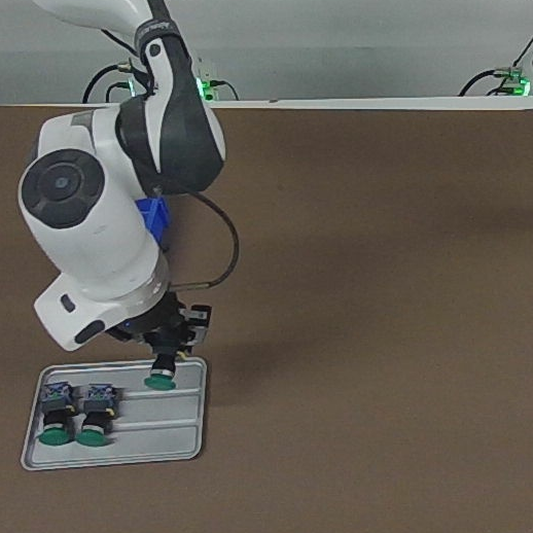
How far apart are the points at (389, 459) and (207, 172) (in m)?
0.478
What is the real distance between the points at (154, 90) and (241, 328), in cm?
45.5
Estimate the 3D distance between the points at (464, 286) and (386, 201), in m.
0.210
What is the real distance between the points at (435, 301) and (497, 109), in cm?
45.9
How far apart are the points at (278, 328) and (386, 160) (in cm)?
38.8
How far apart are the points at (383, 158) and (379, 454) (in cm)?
53.7
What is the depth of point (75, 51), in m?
1.855
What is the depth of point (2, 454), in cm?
84.9
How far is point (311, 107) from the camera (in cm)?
124.7
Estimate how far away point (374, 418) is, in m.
0.887
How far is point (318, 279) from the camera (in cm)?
101.6
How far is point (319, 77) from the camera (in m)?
1.977
